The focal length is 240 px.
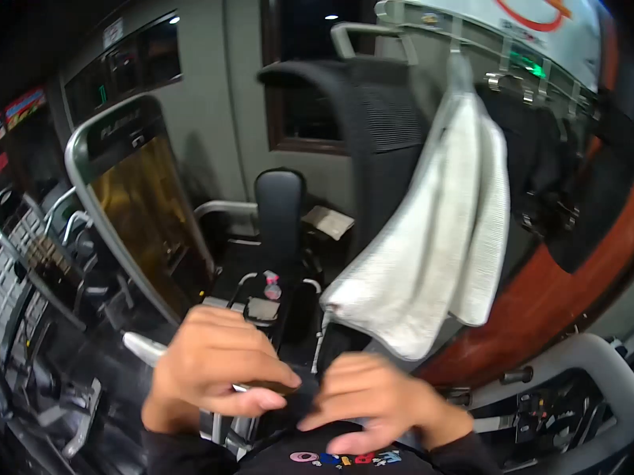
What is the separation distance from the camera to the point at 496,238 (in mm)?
210

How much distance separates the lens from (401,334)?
286mm

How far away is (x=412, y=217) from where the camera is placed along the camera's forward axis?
212 mm

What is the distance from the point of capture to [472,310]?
0.267 m

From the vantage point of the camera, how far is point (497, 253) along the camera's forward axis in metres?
0.218

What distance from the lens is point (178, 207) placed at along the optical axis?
138.4 centimetres

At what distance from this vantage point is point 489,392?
0.852m

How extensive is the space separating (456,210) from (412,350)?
19.7 cm

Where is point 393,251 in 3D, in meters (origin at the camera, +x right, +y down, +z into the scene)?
(0.073, 0.013, 0.223)

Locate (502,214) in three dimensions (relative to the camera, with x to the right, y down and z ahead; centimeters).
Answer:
(18.9, -2.6, 19.4)

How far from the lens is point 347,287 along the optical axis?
22.8 cm

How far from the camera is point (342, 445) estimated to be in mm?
136

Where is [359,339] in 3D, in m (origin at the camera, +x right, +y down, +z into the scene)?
(0.061, 0.147, 0.327)
